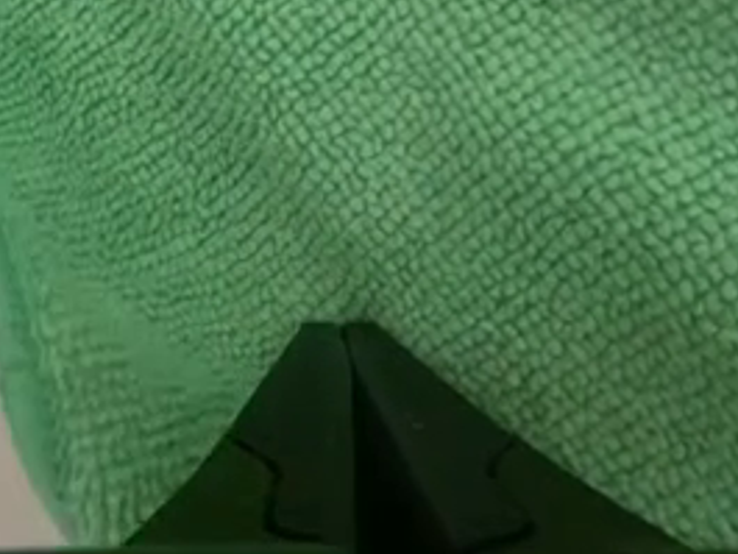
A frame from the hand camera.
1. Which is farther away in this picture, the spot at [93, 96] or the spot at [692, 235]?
the spot at [93, 96]
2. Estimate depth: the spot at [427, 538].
7.2 centimetres
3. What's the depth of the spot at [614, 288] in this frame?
9.5 centimetres
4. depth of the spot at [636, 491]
9.9 centimetres
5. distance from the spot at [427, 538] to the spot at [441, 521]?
0.5 centimetres
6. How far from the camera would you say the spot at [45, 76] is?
11.6 centimetres
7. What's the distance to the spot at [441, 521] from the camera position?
6.8 centimetres
